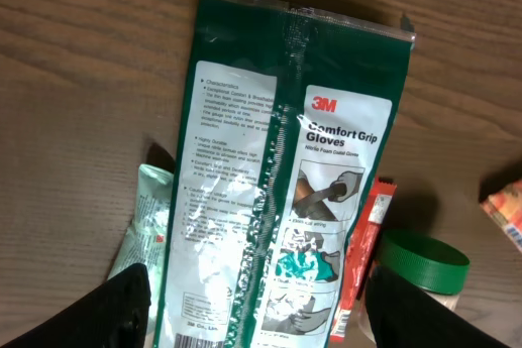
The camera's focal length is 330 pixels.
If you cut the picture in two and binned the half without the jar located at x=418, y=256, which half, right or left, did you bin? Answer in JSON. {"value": "left"}
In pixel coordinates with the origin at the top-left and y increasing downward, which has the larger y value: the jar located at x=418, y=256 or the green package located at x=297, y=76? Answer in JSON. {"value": "the jar"}
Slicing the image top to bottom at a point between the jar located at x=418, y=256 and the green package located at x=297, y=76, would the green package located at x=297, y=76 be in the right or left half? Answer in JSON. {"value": "left"}
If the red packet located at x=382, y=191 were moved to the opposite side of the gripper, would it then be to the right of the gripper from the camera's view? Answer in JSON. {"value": "no"}
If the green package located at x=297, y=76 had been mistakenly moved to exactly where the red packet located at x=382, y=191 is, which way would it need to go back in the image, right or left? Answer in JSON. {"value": "left"}
